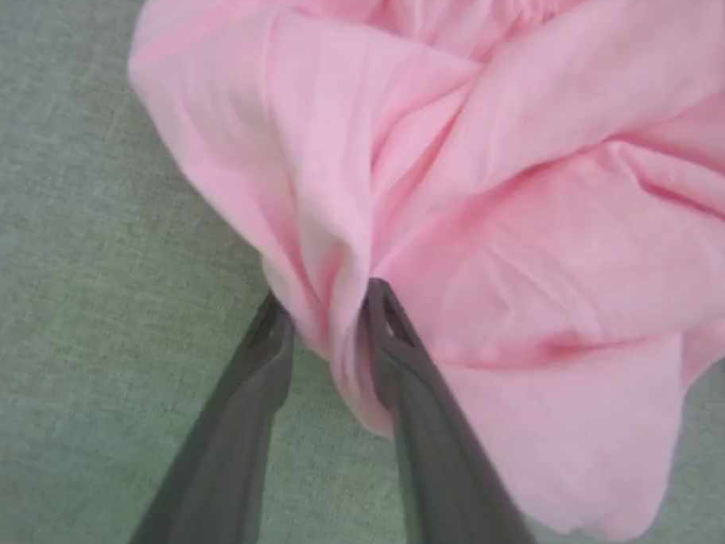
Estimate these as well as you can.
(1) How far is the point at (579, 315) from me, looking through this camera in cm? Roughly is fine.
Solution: ~10 centimetres
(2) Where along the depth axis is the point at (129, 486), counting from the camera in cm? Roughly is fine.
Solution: ~10 centimetres
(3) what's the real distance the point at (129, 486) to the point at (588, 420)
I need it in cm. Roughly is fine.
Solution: ~12 centimetres
